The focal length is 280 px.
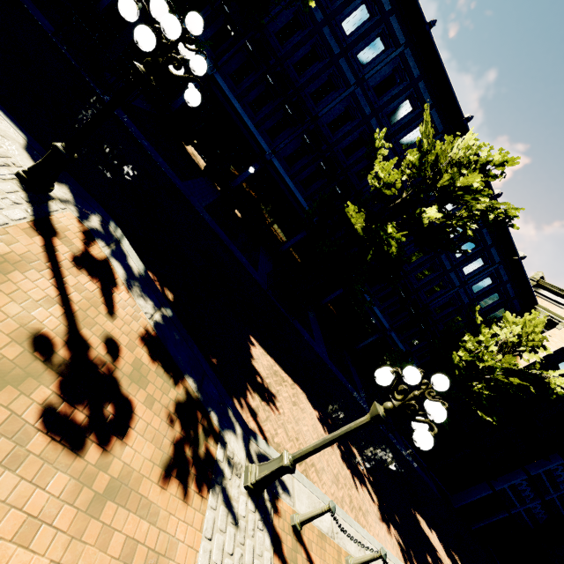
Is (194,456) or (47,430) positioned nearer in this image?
(47,430)

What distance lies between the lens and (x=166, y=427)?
4148mm

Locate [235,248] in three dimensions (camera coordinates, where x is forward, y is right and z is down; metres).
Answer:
(12.57, -2.06, -1.51)

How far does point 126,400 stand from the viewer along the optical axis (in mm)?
3857

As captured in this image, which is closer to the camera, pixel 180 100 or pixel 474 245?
pixel 180 100

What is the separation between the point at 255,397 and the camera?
6.95 meters

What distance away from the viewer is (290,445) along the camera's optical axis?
23.0 ft

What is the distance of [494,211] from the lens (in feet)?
39.9

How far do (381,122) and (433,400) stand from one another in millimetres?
16425

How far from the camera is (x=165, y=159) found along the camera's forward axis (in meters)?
11.5

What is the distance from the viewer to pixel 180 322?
585cm

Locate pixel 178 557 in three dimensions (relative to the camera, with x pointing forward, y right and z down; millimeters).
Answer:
(3264, -1198, 3187)

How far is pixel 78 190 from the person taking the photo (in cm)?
555

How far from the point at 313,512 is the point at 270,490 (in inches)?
34.2

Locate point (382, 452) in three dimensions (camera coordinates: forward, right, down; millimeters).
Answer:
(14109, 5049, 8532)

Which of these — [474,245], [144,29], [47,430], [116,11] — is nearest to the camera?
[47,430]

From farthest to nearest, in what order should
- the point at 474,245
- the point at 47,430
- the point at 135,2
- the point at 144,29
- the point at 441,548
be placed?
1. the point at 474,245
2. the point at 441,548
3. the point at 135,2
4. the point at 144,29
5. the point at 47,430

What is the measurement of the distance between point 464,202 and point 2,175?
14.5 meters

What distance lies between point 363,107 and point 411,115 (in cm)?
285

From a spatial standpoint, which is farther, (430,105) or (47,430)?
(430,105)

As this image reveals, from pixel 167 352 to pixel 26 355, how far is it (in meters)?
2.13

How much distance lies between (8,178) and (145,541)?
209 inches

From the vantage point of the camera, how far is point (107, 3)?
44.4 feet
